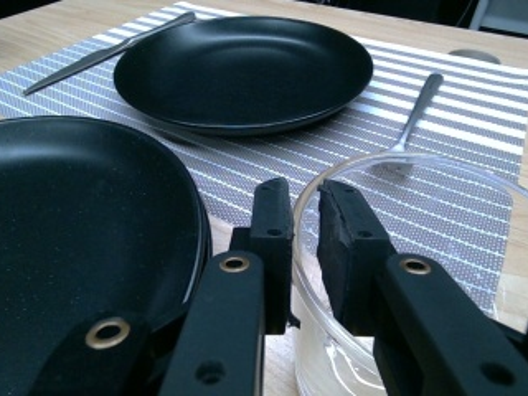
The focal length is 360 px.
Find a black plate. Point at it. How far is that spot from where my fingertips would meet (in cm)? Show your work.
Where the fingertips would meet: at (303, 218), depth ≈ 11.2 cm
Black plate: at (243, 76), depth ≈ 31.6 cm
Forward = object depth − fingertip depth = 31.6 − 11.2 = 20.4 cm
Right of the fingertips ≈ -3.6 cm
Down from the fingertips ≈ -11.3 cm
Total distance = √(forward² + right² + down²) = √(20.4² + (-3.6)² + (-11.3)²) = 23.6 cm
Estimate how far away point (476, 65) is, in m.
0.349
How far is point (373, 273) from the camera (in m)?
0.078
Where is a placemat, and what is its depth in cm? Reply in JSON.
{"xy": [471, 129], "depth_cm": 26.9}
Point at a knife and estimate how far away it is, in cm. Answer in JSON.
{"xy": [104, 53], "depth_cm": 37.0}
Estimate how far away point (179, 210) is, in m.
0.169
